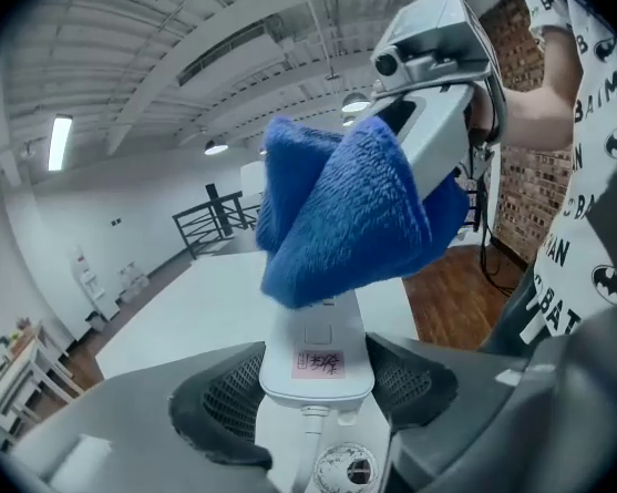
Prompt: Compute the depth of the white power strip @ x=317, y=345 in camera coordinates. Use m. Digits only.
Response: 0.077

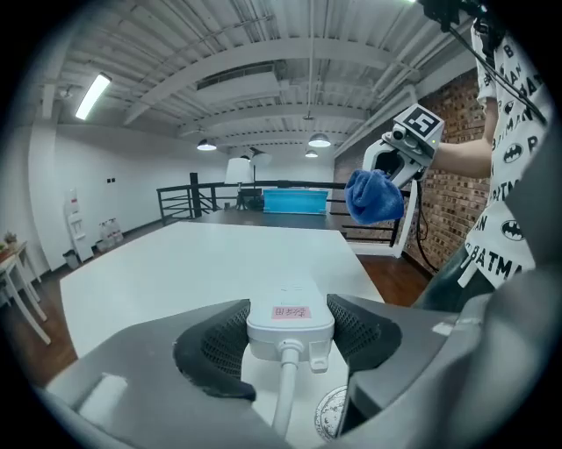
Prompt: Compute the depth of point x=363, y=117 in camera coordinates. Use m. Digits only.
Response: 2.487

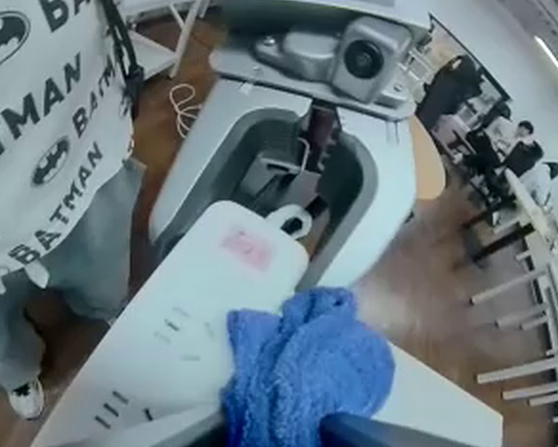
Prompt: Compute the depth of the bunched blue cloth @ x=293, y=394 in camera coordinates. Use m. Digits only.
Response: 0.084

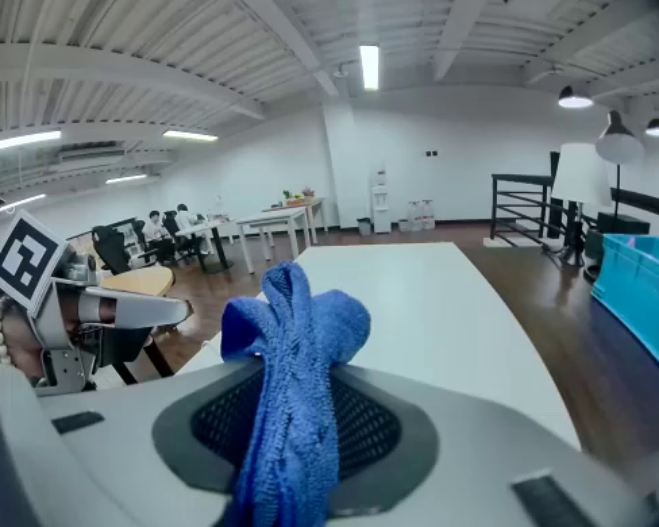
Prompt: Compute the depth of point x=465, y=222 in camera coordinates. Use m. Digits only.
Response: 3.605

